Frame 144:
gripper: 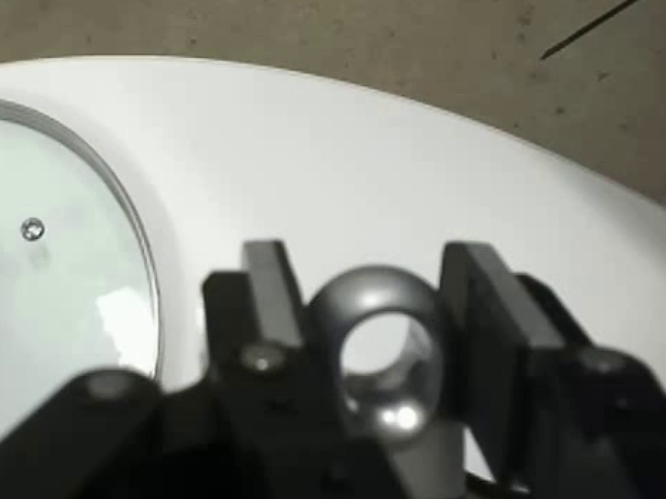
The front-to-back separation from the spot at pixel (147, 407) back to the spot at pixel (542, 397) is 2.4 centimetres.
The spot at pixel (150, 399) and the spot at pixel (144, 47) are 136.2 centimetres apart.
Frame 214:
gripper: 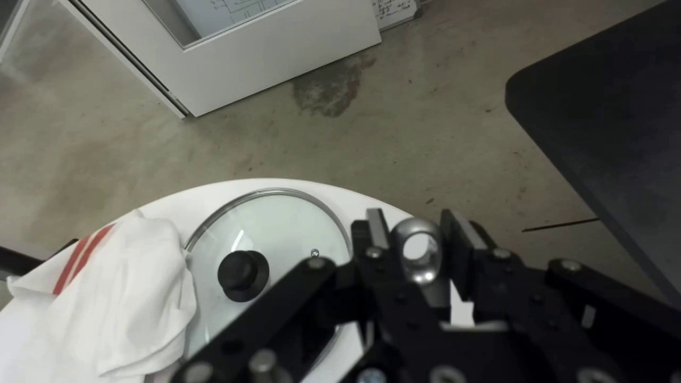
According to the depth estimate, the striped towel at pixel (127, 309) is 43.6 centimetres from the camera.
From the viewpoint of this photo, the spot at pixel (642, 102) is 27.5 centimetres away.
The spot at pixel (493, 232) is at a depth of 119.0 centimetres.
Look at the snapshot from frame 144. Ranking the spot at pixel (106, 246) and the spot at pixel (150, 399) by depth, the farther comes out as the spot at pixel (106, 246).
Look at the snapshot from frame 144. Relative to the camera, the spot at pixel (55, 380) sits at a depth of 42.0 centimetres.
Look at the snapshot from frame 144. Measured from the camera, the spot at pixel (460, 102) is 127.8 centimetres away.
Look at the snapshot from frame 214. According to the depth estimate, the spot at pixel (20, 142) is 241.7 centimetres from the camera.
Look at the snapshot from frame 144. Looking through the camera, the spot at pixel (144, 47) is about 142.3 centimetres away.
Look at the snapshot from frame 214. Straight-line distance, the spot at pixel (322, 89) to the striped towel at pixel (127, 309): 144.7 centimetres.
